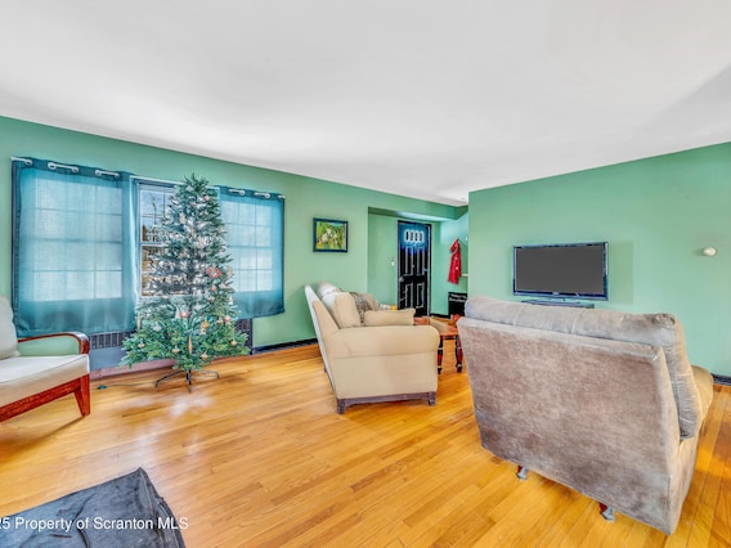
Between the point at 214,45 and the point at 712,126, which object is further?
the point at 712,126

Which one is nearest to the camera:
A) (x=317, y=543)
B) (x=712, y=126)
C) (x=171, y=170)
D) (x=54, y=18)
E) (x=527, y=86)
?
(x=317, y=543)

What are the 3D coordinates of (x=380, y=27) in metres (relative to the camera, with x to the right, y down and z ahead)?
(0.09, -1.36, 1.86)

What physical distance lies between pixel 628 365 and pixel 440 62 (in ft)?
6.61

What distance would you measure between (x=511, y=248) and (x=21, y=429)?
18.9 ft

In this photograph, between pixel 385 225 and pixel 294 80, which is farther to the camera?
pixel 385 225

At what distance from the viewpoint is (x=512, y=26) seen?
1805 mm

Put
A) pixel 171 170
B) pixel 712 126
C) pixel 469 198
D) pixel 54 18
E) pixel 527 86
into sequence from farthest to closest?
pixel 469 198
pixel 171 170
pixel 712 126
pixel 527 86
pixel 54 18

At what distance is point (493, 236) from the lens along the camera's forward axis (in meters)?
5.54

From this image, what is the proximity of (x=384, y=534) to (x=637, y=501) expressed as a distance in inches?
43.8

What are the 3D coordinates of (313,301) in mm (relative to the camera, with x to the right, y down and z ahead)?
(-445, 238, 2916)

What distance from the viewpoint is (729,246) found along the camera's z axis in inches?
133

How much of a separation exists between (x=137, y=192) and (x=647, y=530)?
188 inches

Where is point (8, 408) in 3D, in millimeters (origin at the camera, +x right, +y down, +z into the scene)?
(-2246, 847, 2191)

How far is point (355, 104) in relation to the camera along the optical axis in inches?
109

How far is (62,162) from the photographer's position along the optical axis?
331 cm

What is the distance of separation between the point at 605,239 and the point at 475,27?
367 centimetres

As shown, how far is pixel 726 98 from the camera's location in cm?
249

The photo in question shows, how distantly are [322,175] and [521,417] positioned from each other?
4.20m

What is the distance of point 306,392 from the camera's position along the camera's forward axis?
318 cm

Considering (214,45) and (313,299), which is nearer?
(214,45)

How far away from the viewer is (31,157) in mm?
3180

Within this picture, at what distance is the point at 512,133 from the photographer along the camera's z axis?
3.31m
